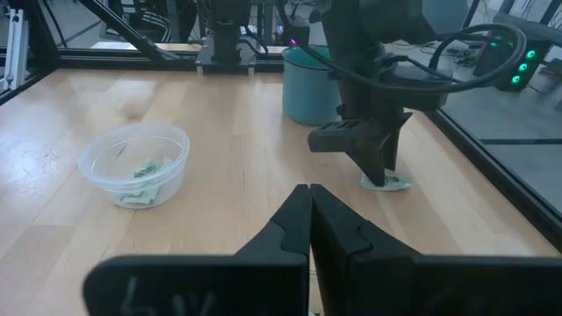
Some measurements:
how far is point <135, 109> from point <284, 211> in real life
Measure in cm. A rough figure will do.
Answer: 46cm or so.
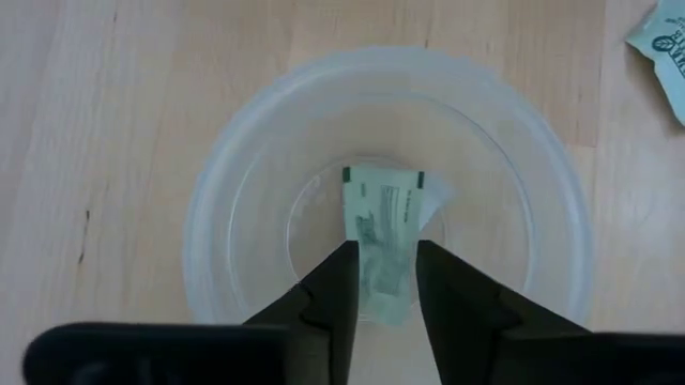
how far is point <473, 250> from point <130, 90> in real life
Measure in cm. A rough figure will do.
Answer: 15cm or so.
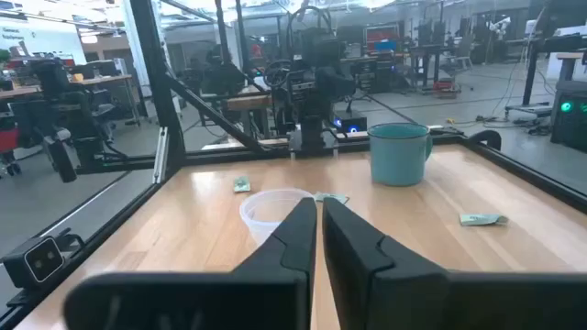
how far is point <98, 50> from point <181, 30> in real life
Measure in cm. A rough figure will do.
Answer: 168cm or so.
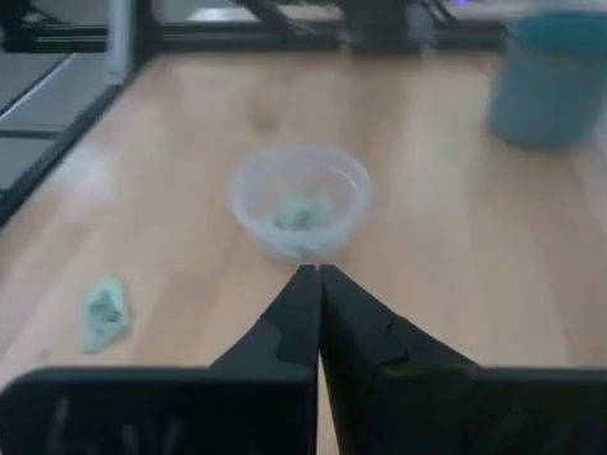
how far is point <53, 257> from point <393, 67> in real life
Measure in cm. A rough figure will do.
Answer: 46cm or so.
